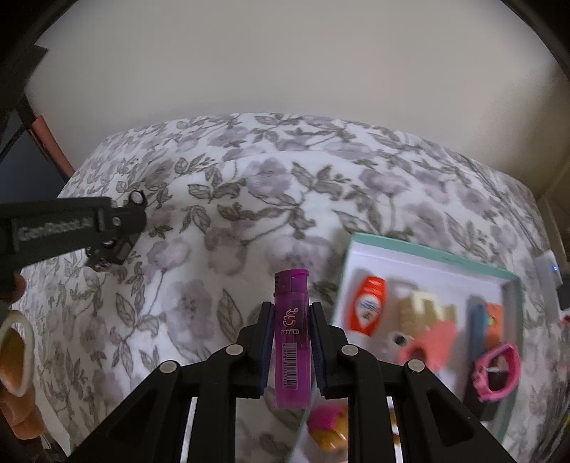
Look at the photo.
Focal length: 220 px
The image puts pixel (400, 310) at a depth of 7 inches.
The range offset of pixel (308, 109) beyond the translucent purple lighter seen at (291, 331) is 9 inches.
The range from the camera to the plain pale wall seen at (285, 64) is 11 inches.
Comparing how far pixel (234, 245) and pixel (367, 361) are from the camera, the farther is pixel (234, 245).
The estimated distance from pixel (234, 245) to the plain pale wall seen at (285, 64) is 13 inches.
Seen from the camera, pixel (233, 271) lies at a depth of 9 inches.
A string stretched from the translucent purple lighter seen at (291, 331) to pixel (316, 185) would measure 8 inches.
